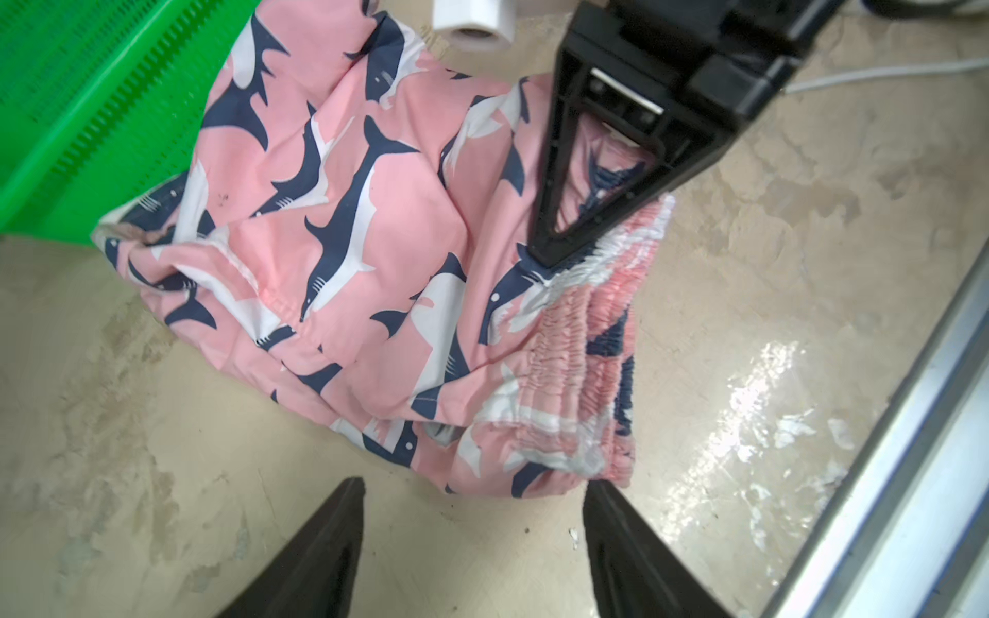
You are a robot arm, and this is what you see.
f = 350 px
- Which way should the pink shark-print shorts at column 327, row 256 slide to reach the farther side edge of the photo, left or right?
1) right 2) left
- 1
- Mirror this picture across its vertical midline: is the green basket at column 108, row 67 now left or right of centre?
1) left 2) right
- 2
